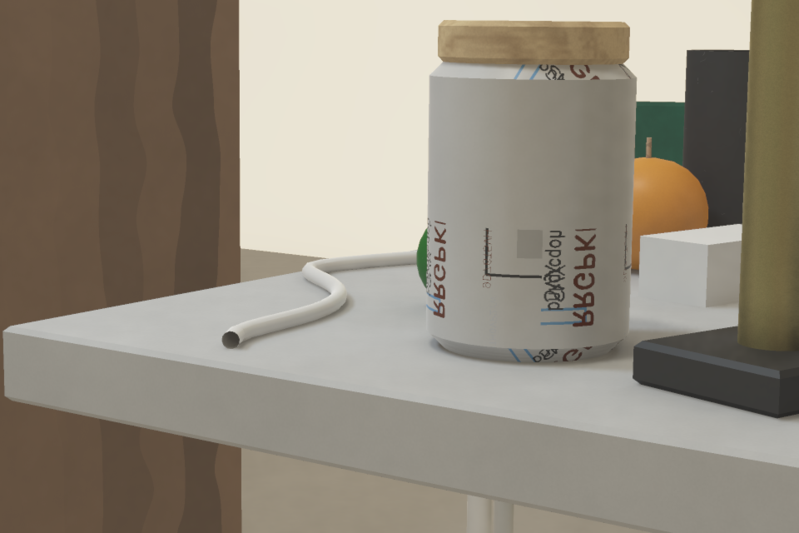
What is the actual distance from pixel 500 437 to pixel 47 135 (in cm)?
65.7

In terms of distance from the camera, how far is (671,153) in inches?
83.94

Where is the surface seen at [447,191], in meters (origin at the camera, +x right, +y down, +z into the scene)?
(0.017, -0.027, 0.581)

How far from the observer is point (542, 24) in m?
0.560

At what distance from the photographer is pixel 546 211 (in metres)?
0.566

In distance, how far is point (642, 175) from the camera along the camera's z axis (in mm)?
777

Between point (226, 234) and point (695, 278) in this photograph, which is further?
point (226, 234)

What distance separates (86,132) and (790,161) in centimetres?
69.3

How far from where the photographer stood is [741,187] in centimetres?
80.7

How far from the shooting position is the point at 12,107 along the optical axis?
1.064 m

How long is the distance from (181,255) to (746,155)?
2.406 feet

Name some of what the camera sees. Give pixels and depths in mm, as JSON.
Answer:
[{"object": "jar", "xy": [530, 189], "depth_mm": 565}]

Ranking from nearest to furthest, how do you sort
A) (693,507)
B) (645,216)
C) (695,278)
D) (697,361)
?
(693,507)
(697,361)
(695,278)
(645,216)

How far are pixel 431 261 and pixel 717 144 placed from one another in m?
0.266

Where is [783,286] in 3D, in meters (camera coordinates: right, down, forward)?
(0.124, 0.007, 0.525)

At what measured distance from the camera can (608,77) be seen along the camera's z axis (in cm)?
56.9

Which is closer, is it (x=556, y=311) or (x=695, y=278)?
(x=556, y=311)

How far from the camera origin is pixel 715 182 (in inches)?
32.01
